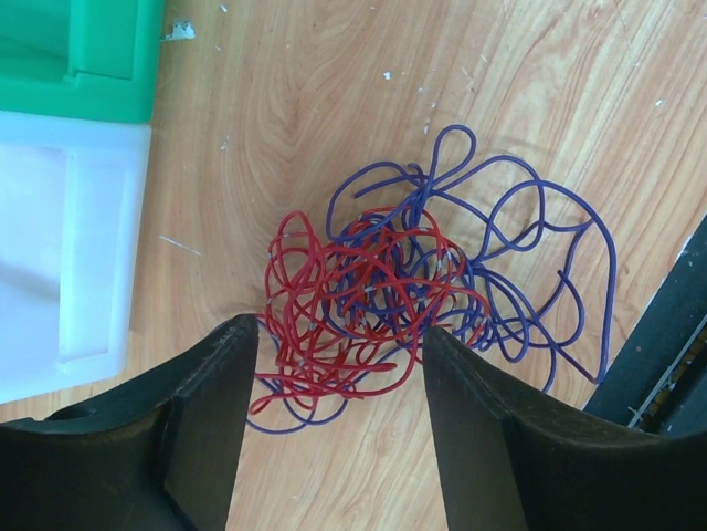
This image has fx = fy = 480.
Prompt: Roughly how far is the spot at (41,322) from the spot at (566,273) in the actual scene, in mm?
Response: Roughly 246 millimetres.

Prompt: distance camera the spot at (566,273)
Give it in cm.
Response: The depth is 21.0 centimetres.

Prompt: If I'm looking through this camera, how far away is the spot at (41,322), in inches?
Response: Looks like 8.9 inches.

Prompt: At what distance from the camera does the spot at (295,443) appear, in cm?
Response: It's 26.6 centimetres away.

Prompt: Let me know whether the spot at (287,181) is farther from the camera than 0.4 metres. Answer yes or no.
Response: No.

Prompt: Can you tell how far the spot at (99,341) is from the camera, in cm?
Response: It's about 21.1 centimetres away.

